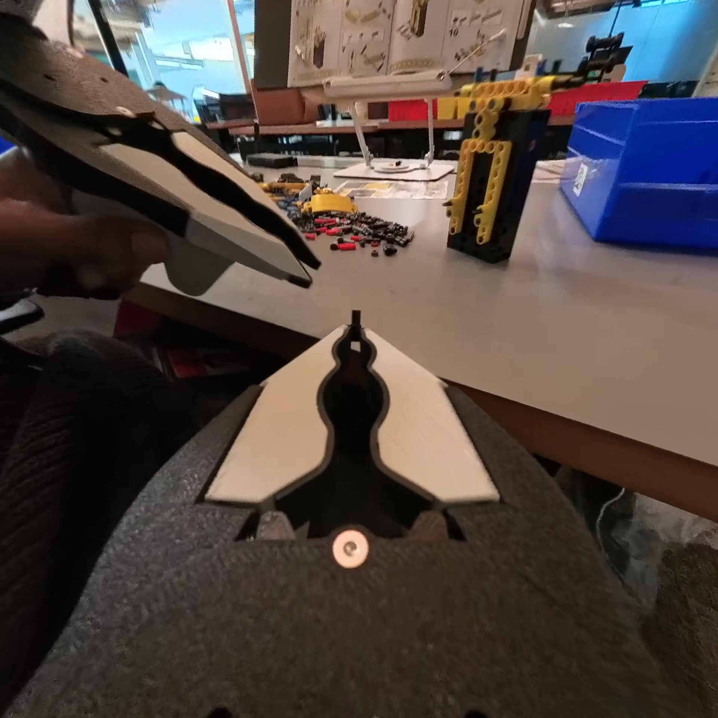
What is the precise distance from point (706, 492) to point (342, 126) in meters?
2.20

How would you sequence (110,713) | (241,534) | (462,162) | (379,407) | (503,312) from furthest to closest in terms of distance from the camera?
(462,162) > (503,312) > (379,407) > (241,534) > (110,713)

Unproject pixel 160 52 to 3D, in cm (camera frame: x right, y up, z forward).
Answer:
(-310.0, 478.6, 469.9)

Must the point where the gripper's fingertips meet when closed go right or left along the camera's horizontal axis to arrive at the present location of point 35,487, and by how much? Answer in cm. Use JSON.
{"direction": "left", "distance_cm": 13.0}

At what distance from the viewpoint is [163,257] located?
15.9cm

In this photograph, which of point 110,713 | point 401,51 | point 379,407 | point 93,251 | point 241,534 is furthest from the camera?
point 401,51

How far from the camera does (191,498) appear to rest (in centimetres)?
6.4

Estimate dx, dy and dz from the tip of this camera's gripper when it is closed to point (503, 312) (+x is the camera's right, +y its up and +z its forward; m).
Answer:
(0.099, 0.017, 0.053)

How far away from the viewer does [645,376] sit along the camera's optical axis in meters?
0.15

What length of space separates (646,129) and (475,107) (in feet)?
1.30

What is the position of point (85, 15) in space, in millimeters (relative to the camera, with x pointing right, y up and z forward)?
(-3845, 4834, 4240)

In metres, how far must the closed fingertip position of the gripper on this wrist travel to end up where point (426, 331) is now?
0.06

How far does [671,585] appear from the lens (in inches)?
25.94

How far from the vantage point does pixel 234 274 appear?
272 mm

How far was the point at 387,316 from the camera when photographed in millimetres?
207

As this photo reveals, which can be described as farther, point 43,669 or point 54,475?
point 54,475

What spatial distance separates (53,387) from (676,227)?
46.8 centimetres

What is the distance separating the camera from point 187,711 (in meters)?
0.04

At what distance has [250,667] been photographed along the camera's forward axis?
40 millimetres

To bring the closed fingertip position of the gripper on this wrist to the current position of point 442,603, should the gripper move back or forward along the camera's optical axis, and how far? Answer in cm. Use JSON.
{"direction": "back", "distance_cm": 10.7}

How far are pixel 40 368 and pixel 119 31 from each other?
288.02 inches

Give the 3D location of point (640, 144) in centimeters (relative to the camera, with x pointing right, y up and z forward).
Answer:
(39.8, 30.4, 42.6)

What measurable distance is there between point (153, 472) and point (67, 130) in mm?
168

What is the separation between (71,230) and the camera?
0.466ft

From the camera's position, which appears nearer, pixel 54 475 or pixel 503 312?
pixel 54 475

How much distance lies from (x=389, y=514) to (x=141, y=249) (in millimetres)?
168

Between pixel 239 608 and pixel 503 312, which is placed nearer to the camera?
pixel 239 608
